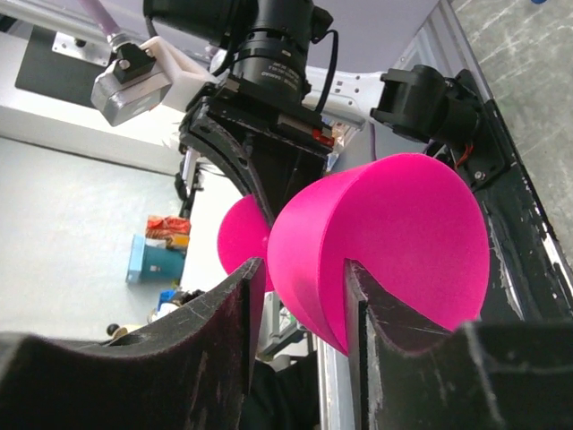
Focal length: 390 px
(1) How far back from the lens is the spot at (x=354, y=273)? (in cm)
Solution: 12
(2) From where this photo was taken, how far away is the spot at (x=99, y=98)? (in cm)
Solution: 25
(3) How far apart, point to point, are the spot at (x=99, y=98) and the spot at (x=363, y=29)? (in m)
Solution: 0.61
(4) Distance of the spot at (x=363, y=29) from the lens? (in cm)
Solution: 73
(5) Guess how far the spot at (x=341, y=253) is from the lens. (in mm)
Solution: 150
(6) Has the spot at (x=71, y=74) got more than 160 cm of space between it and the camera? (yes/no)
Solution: No.
